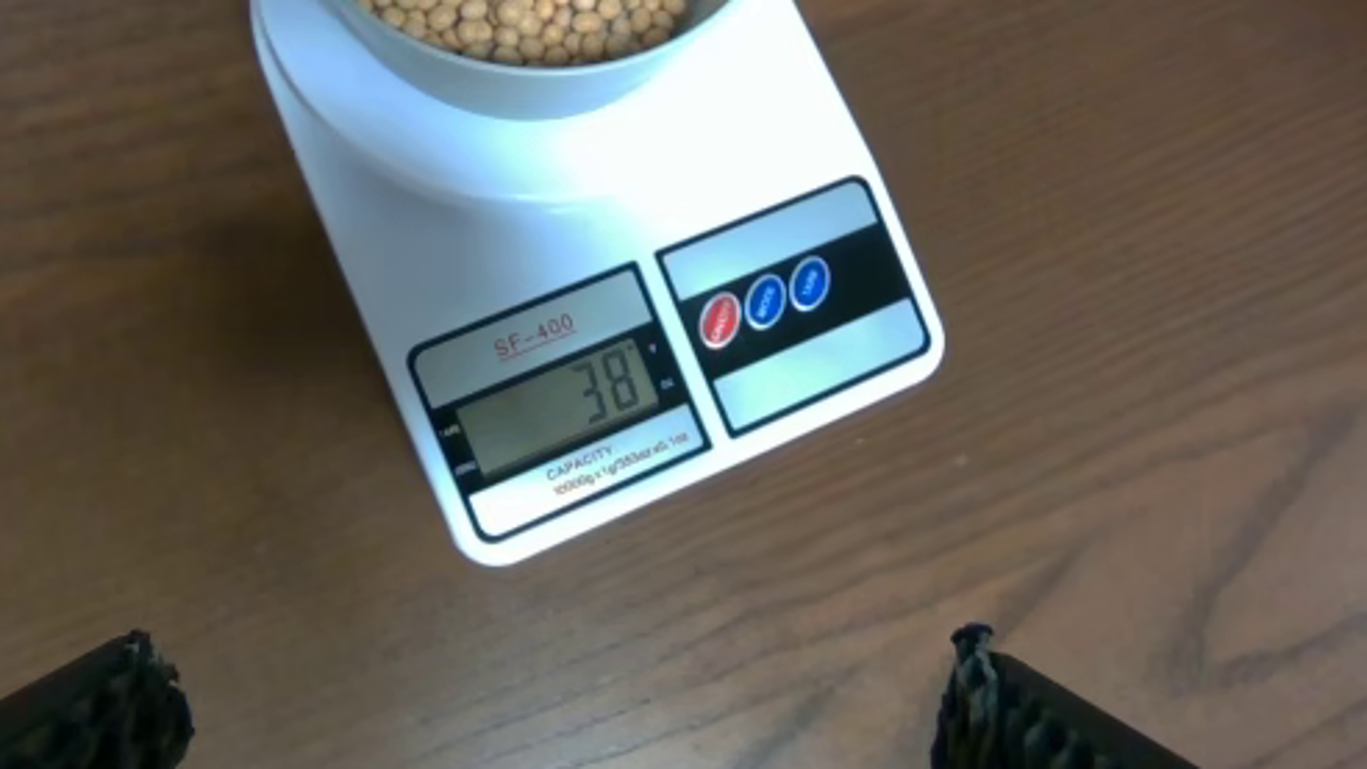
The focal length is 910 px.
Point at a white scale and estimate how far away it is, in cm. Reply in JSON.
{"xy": [632, 273], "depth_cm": 24.7}
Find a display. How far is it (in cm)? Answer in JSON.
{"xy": [582, 395], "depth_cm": 24.2}
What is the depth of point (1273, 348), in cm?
29.0
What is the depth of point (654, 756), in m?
0.243
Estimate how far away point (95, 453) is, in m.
0.241
